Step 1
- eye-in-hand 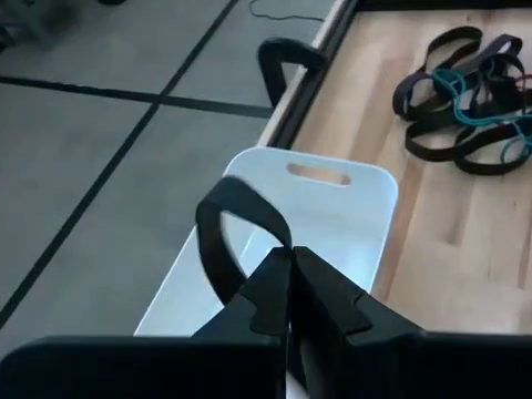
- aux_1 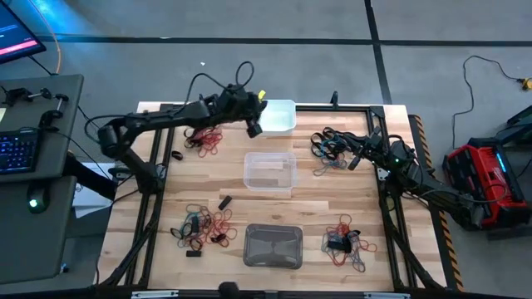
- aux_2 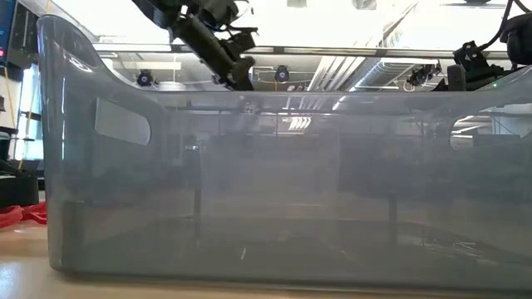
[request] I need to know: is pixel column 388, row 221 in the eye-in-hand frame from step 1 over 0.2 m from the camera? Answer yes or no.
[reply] Yes.
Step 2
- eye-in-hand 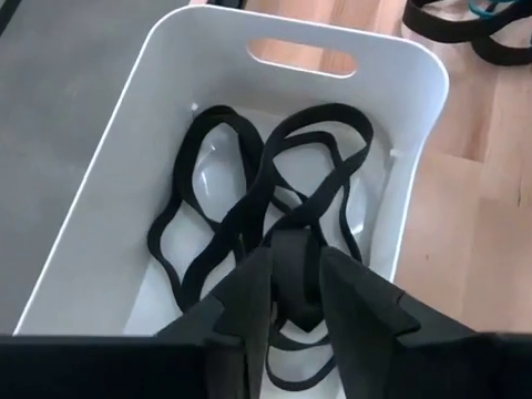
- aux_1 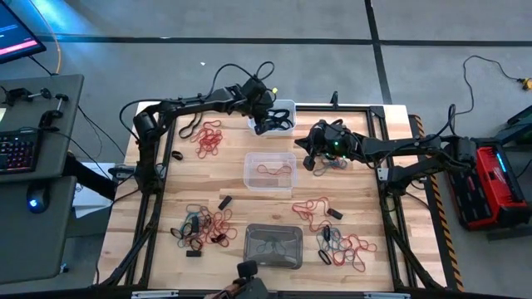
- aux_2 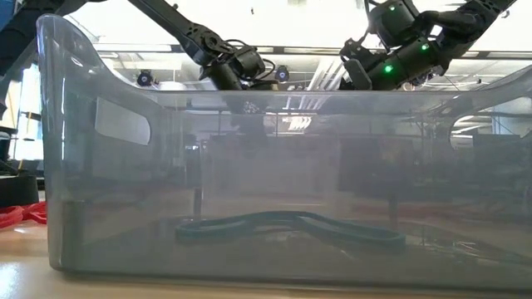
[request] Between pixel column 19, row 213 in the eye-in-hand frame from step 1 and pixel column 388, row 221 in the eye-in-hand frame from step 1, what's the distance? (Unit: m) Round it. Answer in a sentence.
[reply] The distance from pixel column 19, row 213 in the eye-in-hand frame from step 1 to pixel column 388, row 221 in the eye-in-hand frame from step 1 is 2.1 m.
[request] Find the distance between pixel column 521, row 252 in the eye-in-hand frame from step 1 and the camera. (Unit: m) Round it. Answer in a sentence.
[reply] From the lens, pixel column 521, row 252 in the eye-in-hand frame from step 1 is about 0.3 m away.
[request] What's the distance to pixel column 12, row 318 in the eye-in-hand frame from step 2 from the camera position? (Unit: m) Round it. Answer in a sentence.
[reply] The range from the camera to pixel column 12, row 318 in the eye-in-hand frame from step 2 is 1.1 m.
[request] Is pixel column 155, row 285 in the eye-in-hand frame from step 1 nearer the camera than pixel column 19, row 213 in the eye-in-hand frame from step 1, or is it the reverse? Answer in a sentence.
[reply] Of pixel column 155, row 285 in the eye-in-hand frame from step 1 and pixel column 19, row 213 in the eye-in-hand frame from step 1, nearest the camera position is pixel column 155, row 285 in the eye-in-hand frame from step 1.
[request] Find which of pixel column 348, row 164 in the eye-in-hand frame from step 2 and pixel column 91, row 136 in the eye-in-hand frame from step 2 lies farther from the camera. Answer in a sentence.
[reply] Given pixel column 348, row 164 in the eye-in-hand frame from step 2 and pixel column 91, row 136 in the eye-in-hand frame from step 2, the farther one from the lens is pixel column 91, row 136 in the eye-in-hand frame from step 2.
